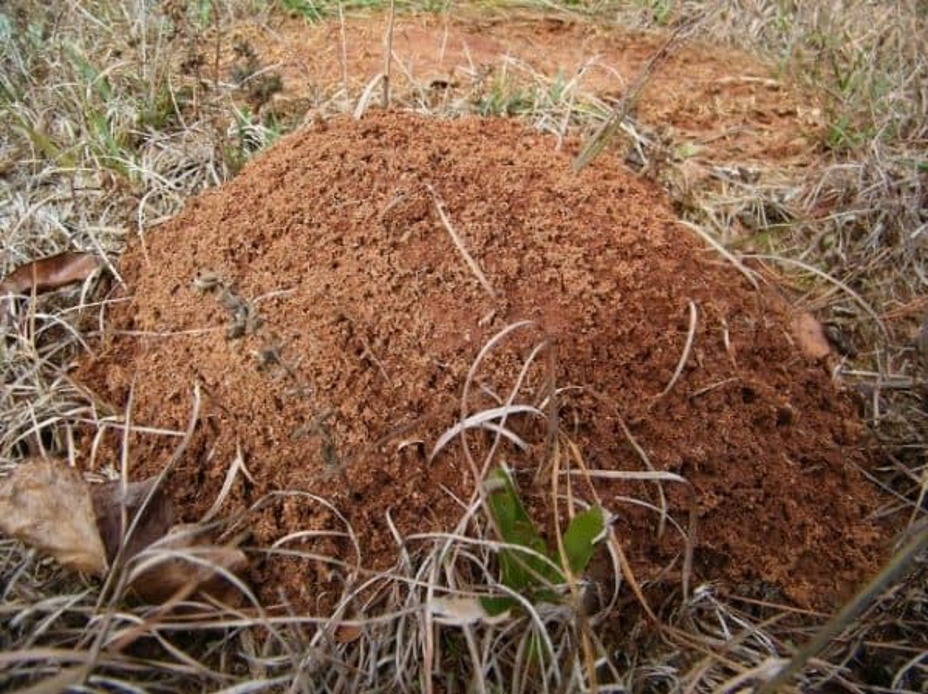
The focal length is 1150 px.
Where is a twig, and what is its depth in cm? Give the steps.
Pixel: (625, 104)
Edge pixels: (576, 170), (684, 25)
Size in pixels = sqrt((684 - 576)**2 + (170 - 25)**2) = 181 px
True size ~ 10.1 cm
Distance = focal length * true size / size in pixels = 1150 * 10.1 / 181 = 64.2 cm
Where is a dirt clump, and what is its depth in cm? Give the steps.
Pixel: (407, 329)
Edge pixels: (122, 274), (852, 441)
Size in pixels = sqrt((852 - 122)**2 + (441 - 274)**2) = 749 px
True size ~ 36.3 cm
Distance = focal length * true size / size in pixels = 1150 * 36.3 / 749 = 55.7 cm
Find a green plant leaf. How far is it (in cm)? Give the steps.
Pixel: (518, 537)
Edge pixels: (494, 470), (534, 585)
Size in pixels = sqrt((534 - 494)**2 + (585 - 470)**2) = 122 px
True size ~ 5.3 cm
Distance = focal length * true size / size in pixels = 1150 * 5.3 / 122 = 50.0 cm
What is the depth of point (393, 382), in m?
0.532
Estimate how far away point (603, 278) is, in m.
0.565
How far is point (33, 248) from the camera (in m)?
0.679
